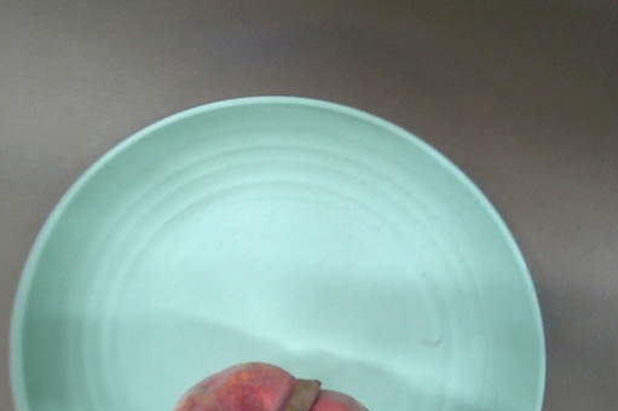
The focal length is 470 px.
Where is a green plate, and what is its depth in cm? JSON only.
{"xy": [293, 233], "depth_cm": 21.3}
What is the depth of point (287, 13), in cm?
20.9
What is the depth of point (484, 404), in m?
0.21
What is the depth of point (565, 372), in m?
0.22
